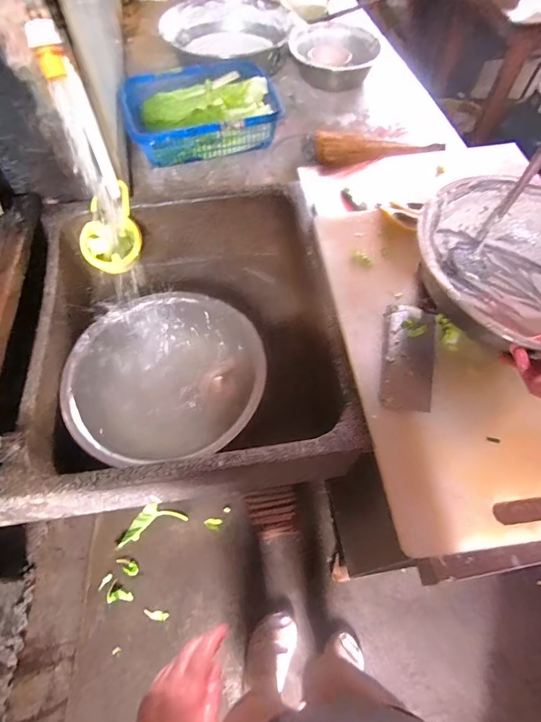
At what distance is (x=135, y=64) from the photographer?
1211 millimetres

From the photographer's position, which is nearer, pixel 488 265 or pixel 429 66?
pixel 488 265

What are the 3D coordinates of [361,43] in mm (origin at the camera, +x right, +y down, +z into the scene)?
(251, -878, 1117)

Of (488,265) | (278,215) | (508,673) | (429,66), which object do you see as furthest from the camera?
(429,66)

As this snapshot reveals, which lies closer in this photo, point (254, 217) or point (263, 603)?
point (254, 217)

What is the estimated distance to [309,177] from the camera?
83.3 cm

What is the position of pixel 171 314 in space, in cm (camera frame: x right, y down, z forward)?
(-18.4, -8.7, 75.0)

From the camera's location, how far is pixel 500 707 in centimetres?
104.7

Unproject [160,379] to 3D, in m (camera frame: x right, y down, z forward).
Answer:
(-0.183, 0.031, 0.675)

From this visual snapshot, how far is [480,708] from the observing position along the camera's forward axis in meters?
1.043

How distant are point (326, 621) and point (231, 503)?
1.363 feet

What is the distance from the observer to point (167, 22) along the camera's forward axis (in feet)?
3.430

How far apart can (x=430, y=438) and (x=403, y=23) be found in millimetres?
2454

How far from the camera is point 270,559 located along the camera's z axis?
1.201m

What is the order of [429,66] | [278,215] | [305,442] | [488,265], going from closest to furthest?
[305,442]
[488,265]
[278,215]
[429,66]

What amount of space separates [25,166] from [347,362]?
683mm

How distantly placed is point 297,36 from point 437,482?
3.904 ft

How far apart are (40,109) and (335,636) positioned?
1.364 meters

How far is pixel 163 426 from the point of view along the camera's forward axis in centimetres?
63.8

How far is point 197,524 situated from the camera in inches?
48.94

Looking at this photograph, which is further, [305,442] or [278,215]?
[278,215]

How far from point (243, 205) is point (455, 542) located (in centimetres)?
71.4

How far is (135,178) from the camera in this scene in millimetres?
917
